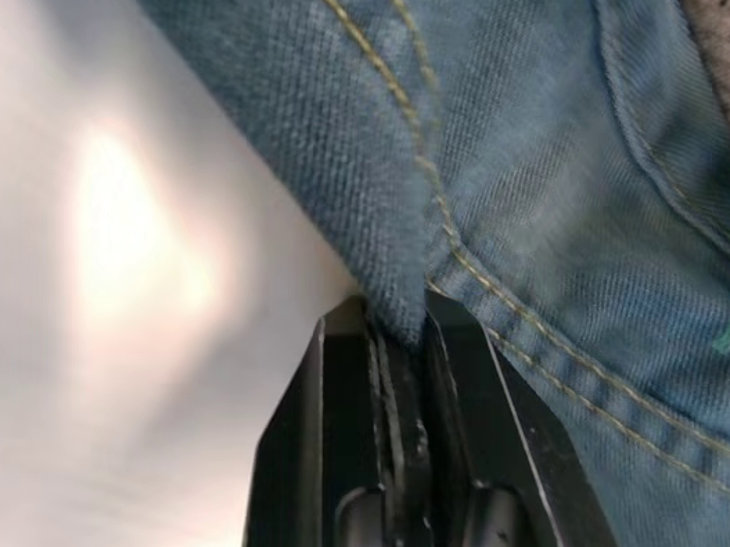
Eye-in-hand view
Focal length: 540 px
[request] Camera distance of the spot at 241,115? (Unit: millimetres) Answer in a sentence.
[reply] Seen from the camera, the spot at 241,115 lies at a depth of 67 millimetres.
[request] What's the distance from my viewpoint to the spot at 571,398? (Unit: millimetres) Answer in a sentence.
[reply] The z-distance from the camera to the spot at 571,398 is 108 millimetres.
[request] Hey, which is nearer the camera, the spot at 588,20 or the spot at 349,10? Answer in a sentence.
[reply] Comparing the spot at 588,20 with the spot at 349,10, the nearer to the camera is the spot at 349,10.
